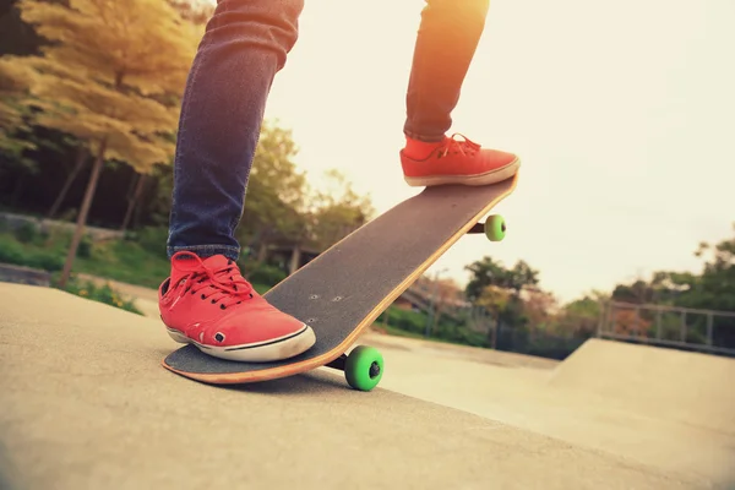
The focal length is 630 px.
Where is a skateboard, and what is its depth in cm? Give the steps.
Location: (360, 284)
Endpoints: (206, 382), (517, 177)
Apparent size = √((517 - 206)² + (382 - 177)²) = 372 px
Real size ≈ 72.4 cm
Distance from the camera = focal length · real size / apparent size = 630 · 72.4 / 372 = 122.6 cm
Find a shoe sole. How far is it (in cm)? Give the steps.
Location: (256, 348)
Endpoints: (174, 339), (315, 342)
Apparent size = √((315 - 174)² + (342 - 339)²) = 141 px
Real size ≈ 19.8 cm
Distance from the camera = focal length · real size / apparent size = 630 · 19.8 / 141 = 88.5 cm
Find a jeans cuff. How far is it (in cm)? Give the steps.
Location: (206, 250)
Endpoints: (167, 249), (239, 251)
Apparent size = √((239 - 167)² + (251 - 249)²) = 72 px
Real size ≈ 11.1 cm
Distance from the camera = focal length · real size / apparent size = 630 · 11.1 / 72 = 97.1 cm
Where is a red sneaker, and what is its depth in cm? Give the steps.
Location: (227, 312)
Endpoints: (164, 281), (301, 352)
Apparent size = √((301 - 164)² + (352 - 281)²) = 154 px
Real size ≈ 23.0 cm
Distance from the camera = focal length · real size / apparent size = 630 · 23.0 / 154 = 94.1 cm
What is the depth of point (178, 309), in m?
0.97
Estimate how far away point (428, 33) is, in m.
1.41
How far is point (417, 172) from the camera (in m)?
1.62
